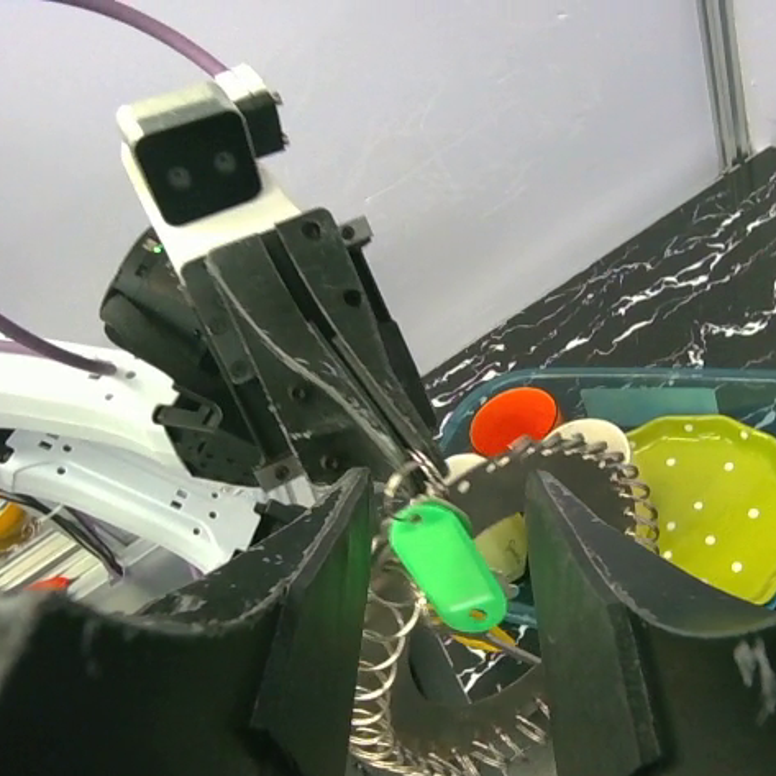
<question>Width of the green key tag greater than 0.85 cm?
[A] Yes
[B] No</question>
<answer>[A] Yes</answer>
<question>How long would a straight line from the yellow-green dotted plate seen at <732, 496> to the green key tag seen at <429, 534> be?
[A] 27.3 cm
[B] 41.2 cm</question>
<answer>[B] 41.2 cm</answer>
<question>camera to the green key tag distance pls
[A] 18.7 cm
[B] 10.9 cm</question>
<answer>[A] 18.7 cm</answer>
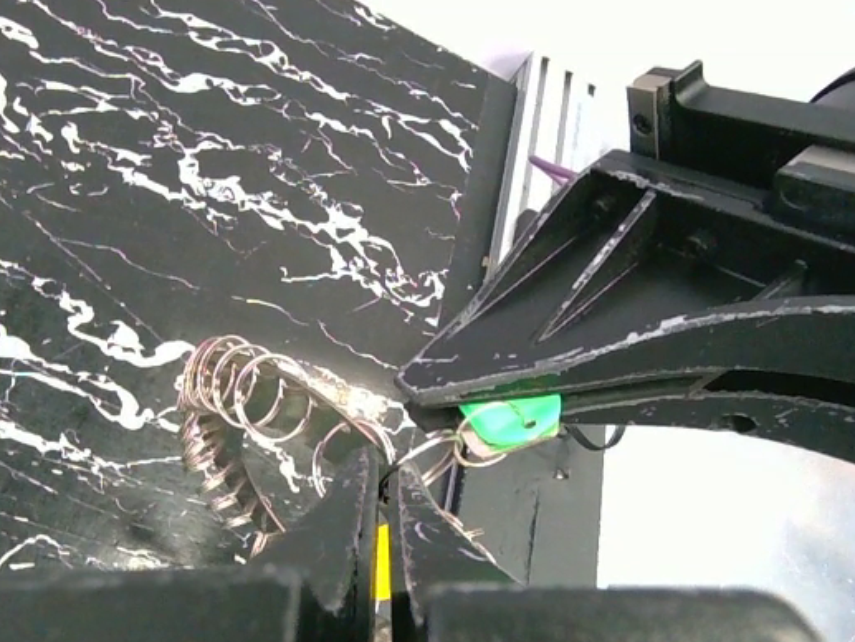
<question>camera to the green tag distance pls
[A] 15.5 cm
[B] 26.7 cm</question>
<answer>[A] 15.5 cm</answer>
